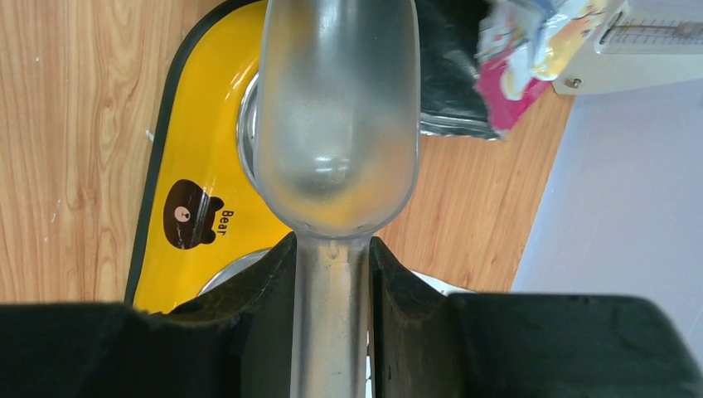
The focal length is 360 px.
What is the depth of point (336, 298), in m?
0.122
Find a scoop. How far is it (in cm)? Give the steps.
Location: (335, 141)
Opposite edges: (262, 196), (407, 200)
Apparent size = √((407 − 262)² + (200 − 196)²) = 145 px
Real size ≈ 5.3 cm
Distance from the camera = focal length × real size ÷ apparent size = 360 × 5.3 ÷ 145 = 13.2 cm
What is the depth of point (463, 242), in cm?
52.9
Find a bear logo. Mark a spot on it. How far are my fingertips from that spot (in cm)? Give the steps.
Where the fingertips would meet: pixel (333, 240), depth ≈ 14.9 cm
Bear logo: pixel (191, 207), depth ≈ 25.7 cm
Forward = object depth − fingertip depth = 25.7 − 14.9 = 10.8 cm
Right of the fingertips ≈ -10.7 cm
Down from the fingertips ≈ -1.0 cm
Total distance = √(forward² + right² + down²) = √(10.8² + (-10.7)² + (-1.0)²) = 15.2 cm
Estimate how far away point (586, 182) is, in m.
0.581
